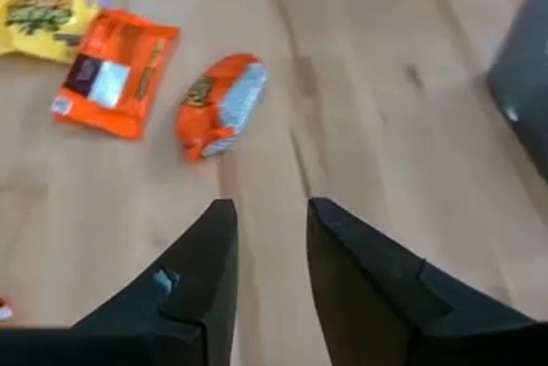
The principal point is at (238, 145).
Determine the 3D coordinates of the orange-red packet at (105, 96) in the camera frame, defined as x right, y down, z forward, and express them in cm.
-7.0, -2.4, 27.5

